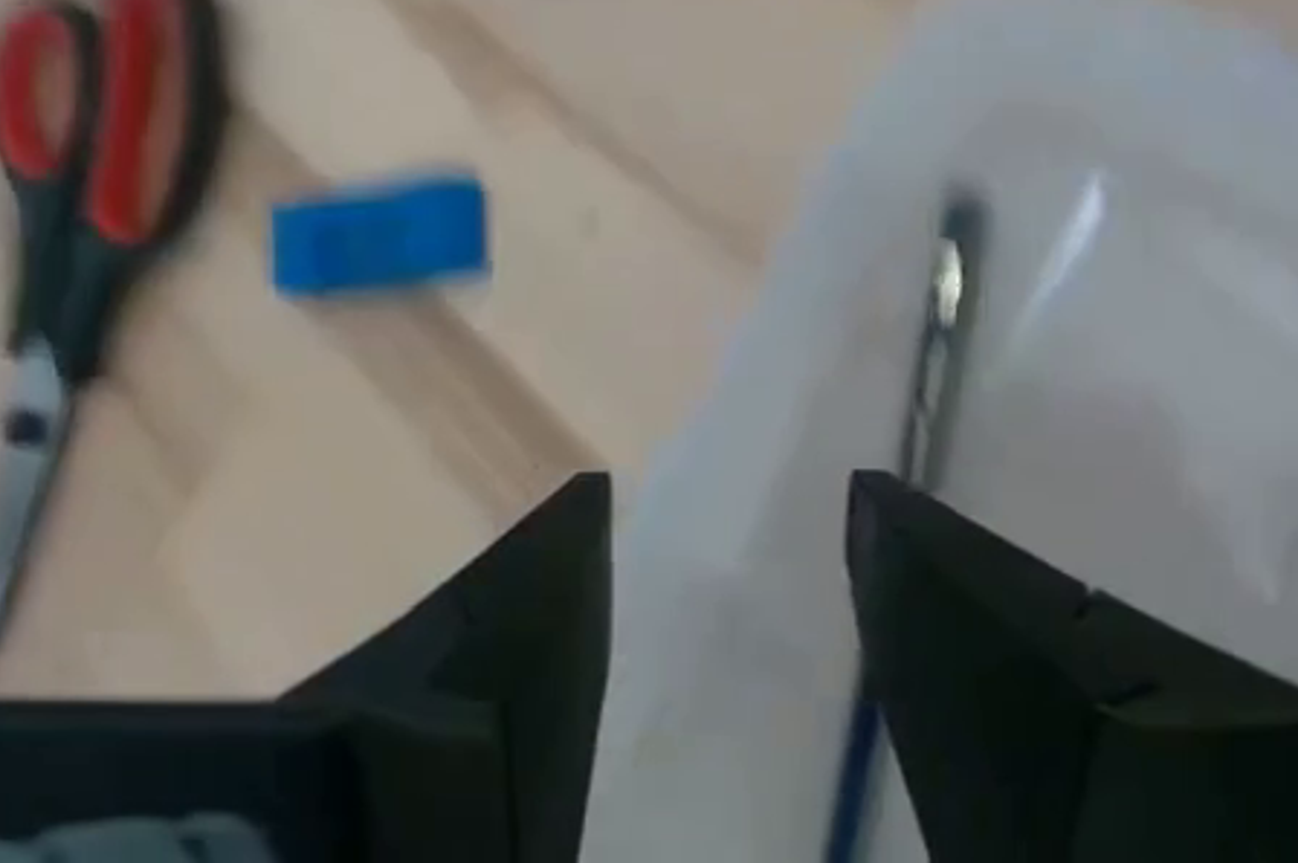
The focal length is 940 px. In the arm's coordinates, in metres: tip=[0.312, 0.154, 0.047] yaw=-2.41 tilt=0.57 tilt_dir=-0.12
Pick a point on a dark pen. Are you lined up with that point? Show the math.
Dark pen: pixel (937, 357)
Going straight down, the gripper lands at: (824, 473)
Gap right in the image ≈ 0.019 m
Gap up in the image ≈ 0.019 m
Image right, in the arm's axes = (cos(yaw), sin(yaw)) = (cos(-2.41), sin(-2.41)) = (-0.744, -0.668)
Image up, in the arm's axes = (-sin(yaw), cos(yaw)) = (0.668, -0.744)
Move = gap right · image right + gap up · image up = 0.019 · (-0.744, -0.668) + 0.019 · (0.668, -0.744) = (-0.001, -0.027) m
Target = tip + move = (0.312, 0.154) + (-0.001, -0.027) = (0.311, 0.127) m
Length of the move = √((-0.001)² + (-0.027)²) = 0.027 m
Lined up (within 0.02 m)? 0.027 ≥ 0.02, so no
